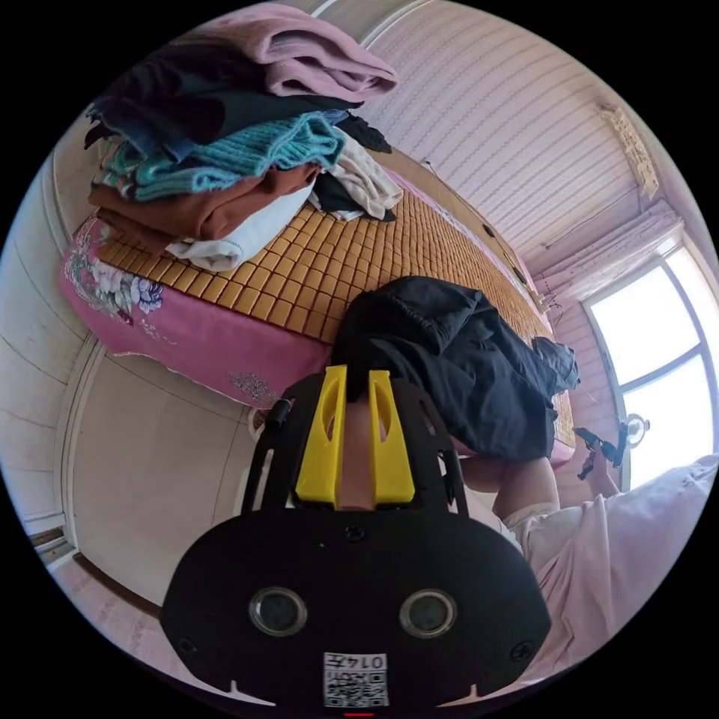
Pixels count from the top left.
**Question:** how far away is pixel column 390, row 264 from the camera in this shot
Measure in cm. Number only.
**Answer:** 44.1

**Question:** Let me know whether pixel column 289, row 473 is farther from the camera than 4 centimetres.
**Answer:** Yes

**Question:** I want to know how far pixel column 323, row 261 is from the camera. Measure in cm. Number only.
**Answer:** 35.1

